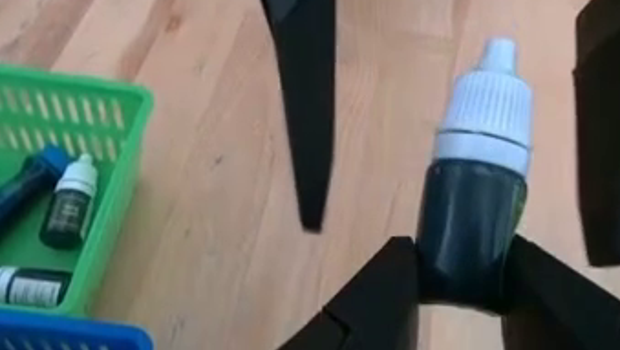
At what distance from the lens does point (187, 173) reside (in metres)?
0.329

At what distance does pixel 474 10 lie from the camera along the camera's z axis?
41.4cm

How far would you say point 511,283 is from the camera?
0.089 meters

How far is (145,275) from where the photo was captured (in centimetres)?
29.6

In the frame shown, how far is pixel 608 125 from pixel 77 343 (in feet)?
0.635

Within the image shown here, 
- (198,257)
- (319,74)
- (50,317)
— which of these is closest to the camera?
(319,74)

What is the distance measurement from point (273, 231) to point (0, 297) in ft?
0.393

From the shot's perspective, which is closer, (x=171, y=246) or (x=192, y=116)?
(x=171, y=246)

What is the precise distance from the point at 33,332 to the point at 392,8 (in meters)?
0.297

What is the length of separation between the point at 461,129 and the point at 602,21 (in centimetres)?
5.7

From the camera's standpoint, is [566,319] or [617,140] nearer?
[566,319]

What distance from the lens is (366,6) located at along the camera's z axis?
0.410m

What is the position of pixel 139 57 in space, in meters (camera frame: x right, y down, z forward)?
(-0.100, -0.071, 0.373)

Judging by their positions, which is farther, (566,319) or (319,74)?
(319,74)

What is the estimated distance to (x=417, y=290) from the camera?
0.084m

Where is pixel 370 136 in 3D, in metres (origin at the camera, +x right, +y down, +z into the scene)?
(0.036, -0.023, 0.347)

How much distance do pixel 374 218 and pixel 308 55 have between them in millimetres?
223

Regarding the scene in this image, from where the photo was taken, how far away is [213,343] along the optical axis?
279 millimetres

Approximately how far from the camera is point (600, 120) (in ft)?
0.376

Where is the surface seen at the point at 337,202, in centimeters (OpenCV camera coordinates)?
(1.6, 1.5, 32.2)

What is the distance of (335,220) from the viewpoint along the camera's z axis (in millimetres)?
315

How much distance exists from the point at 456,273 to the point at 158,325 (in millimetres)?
219

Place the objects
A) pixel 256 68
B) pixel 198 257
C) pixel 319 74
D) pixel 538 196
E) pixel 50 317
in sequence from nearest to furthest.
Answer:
pixel 319 74 < pixel 50 317 < pixel 198 257 < pixel 538 196 < pixel 256 68
